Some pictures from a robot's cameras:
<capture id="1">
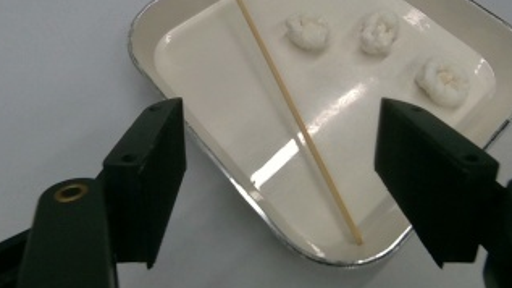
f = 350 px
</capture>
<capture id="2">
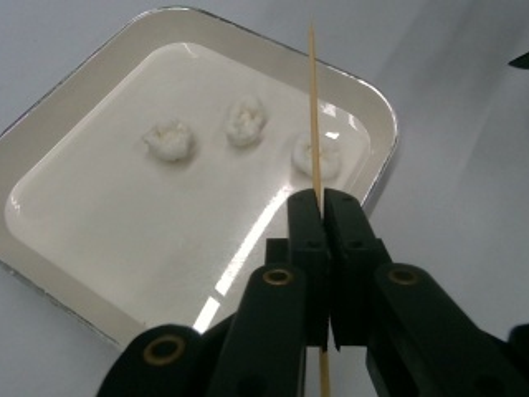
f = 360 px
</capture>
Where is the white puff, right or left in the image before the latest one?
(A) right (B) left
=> (A) right
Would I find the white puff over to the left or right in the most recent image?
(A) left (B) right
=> (A) left
